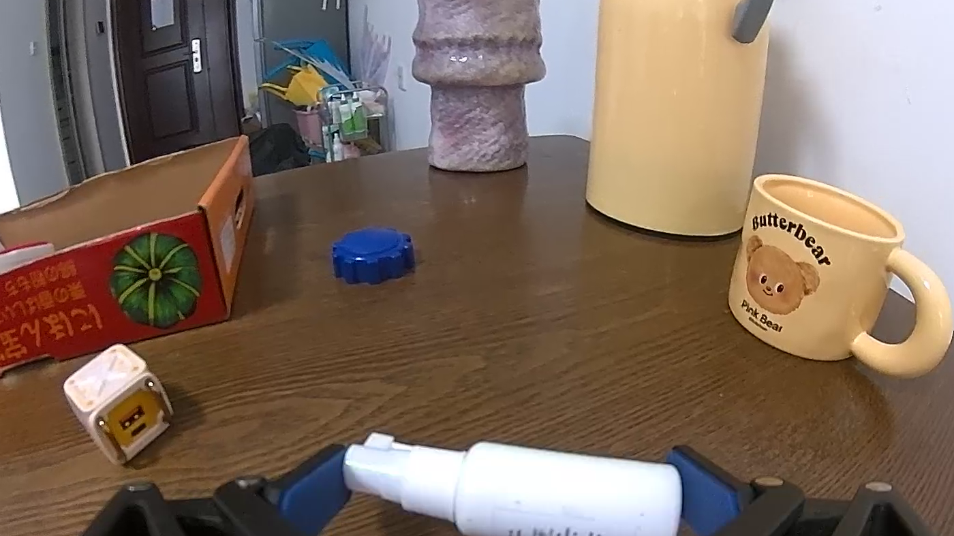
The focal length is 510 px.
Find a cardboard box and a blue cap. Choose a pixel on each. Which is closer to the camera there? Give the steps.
Cardboard box: pixel (150, 240), depth ≈ 22.3 cm
Blue cap: pixel (373, 255), depth ≈ 30.5 cm
Compare the depths: 22.3 < 30.5
Closer: cardboard box
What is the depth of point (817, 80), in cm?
38.6
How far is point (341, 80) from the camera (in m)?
2.019
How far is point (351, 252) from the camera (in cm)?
30.6
